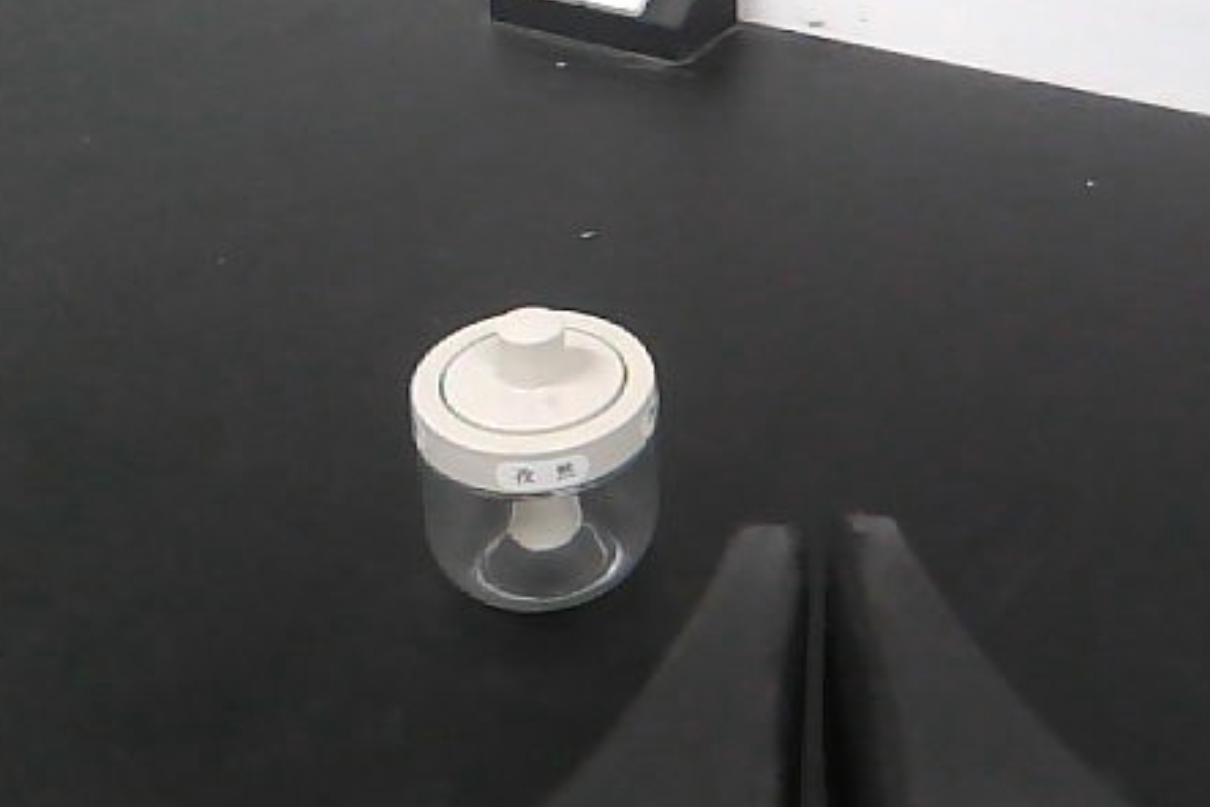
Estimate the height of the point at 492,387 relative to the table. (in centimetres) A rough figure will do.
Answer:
Its height is 8 cm.
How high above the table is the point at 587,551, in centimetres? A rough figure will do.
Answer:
It's 3 cm up.
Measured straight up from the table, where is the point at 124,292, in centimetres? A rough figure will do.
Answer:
It's 0 cm up.
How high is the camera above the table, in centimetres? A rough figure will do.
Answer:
It's 35 cm up.
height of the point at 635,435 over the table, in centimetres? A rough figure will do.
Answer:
Its height is 7 cm.
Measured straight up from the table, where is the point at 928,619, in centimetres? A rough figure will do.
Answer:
Its height is 28 cm.
